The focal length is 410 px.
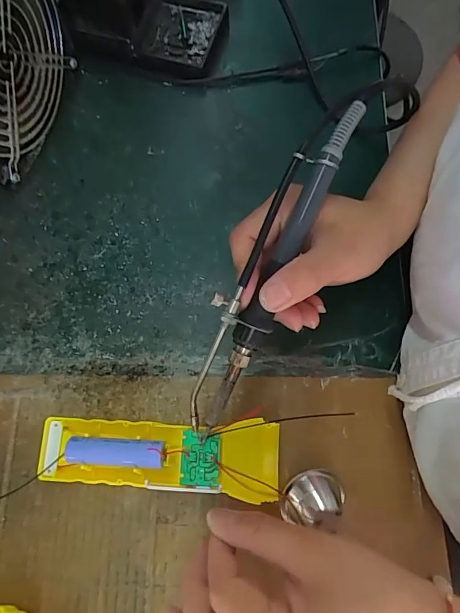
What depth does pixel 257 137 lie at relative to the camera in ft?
1.20

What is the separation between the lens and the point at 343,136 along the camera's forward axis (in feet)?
0.76

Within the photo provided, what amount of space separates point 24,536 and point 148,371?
13.8cm

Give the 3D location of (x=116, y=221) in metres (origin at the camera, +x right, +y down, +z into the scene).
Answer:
(-0.093, -0.069, 0.339)

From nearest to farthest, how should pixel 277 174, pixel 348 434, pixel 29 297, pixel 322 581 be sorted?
pixel 322 581 < pixel 348 434 < pixel 29 297 < pixel 277 174

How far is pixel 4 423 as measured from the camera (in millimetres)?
287

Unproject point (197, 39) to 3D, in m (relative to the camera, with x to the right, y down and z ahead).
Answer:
(-0.028, -0.228, 0.365)

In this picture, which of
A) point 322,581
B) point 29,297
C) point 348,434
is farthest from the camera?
point 29,297

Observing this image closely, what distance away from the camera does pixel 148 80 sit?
1.211 ft

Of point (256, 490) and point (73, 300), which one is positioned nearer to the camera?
point (256, 490)

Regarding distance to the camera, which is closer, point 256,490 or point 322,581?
point 322,581

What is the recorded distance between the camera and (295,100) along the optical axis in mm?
370

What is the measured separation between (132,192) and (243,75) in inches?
5.65

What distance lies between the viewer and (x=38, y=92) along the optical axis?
32.1cm

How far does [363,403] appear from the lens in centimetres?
29.2

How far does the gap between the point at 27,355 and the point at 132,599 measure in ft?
0.61

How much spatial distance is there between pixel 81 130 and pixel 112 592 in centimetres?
35.3

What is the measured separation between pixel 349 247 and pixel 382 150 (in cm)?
17.7

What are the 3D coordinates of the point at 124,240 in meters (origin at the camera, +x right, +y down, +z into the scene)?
(-0.086, -0.053, 0.336)

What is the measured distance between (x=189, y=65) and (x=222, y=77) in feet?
0.10

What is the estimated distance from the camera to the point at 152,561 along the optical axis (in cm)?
26.3

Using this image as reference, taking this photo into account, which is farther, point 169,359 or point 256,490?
point 169,359

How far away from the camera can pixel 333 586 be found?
179mm
